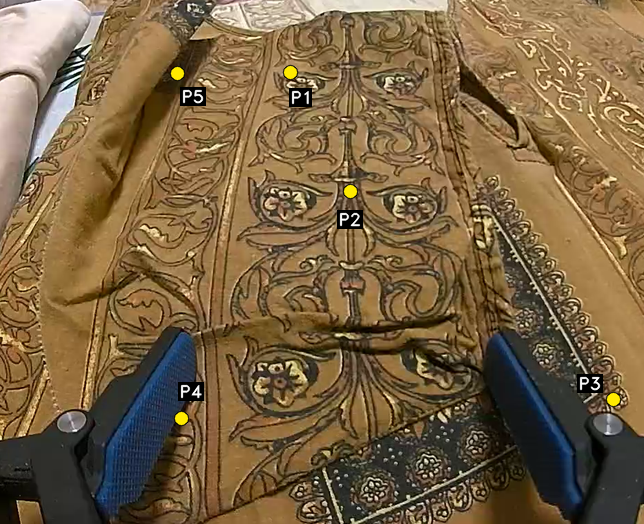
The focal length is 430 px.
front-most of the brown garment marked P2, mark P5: The brown garment marked P2
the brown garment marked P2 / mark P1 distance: 8 centimetres
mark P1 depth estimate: 19 centimetres
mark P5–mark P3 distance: 22 centimetres
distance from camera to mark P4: 11 centimetres
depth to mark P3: 10 centimetres
